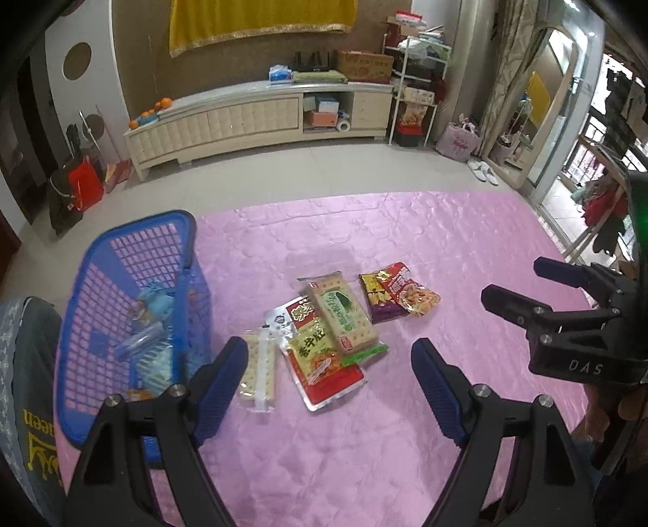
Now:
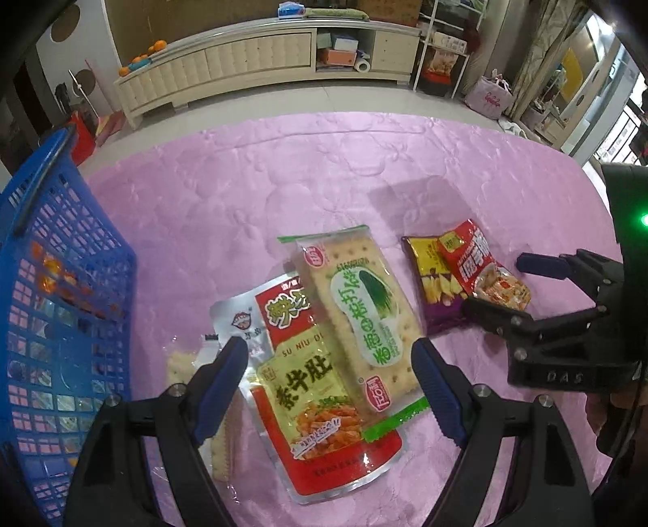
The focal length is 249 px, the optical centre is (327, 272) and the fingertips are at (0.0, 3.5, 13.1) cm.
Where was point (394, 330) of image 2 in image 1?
[353, 317]
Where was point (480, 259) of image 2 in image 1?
[402, 282]
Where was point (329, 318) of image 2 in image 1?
[323, 313]
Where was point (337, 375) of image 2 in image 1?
[328, 337]
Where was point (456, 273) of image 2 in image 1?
[388, 290]
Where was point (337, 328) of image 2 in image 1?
[327, 317]
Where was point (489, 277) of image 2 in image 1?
[409, 291]
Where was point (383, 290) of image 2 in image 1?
[347, 300]
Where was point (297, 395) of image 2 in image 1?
[309, 349]
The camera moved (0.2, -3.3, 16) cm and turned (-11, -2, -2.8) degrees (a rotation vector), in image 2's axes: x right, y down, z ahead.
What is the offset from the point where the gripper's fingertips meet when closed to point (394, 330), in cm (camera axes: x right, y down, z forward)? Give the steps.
Same point in image 1: (353, 317)
Lens distortion: small
With the camera's turn undone = (353, 317) rotated by (11, 2, 2.8) degrees = (360, 270)
Parallax in y = 270 - 330 = -60 px
Pixels from centre = 270 - 272 = -2 px
Depth = (focal length · move down - pixels from centre · move ahead) / parallax = (249 · (-3.3) - (-2) · 16) / (-60) = (-821.7 - (-32)) / (-60) = -789.7 / (-60) = 13.2 cm
Right of the camera ≈ 3.7 cm
Down from the camera ≈ 3.2 cm
Offset = (right, down, depth) - fingertips = (3.7, 3.2, 13.2) - (0.0, 3.5, 13.1) = (3.7, -0.3, 0.1) cm
If I closed now, would that point be between the fingertips? maybe
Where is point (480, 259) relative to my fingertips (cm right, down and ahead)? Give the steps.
Same point in image 1: (402, 282)
Lens distortion: too large to triangulate
Depth by eye ≈ 15.6 cm
Right of the camera ≈ 11.1 cm
Down from the camera ≈ -0.9 cm
Offset = (right, down, depth) - fingertips = (11.1, -0.9, 15.6) - (0.0, 3.5, 13.1) = (11.1, -4.4, 2.5) cm
If I closed now, would that point be between the fingertips? no
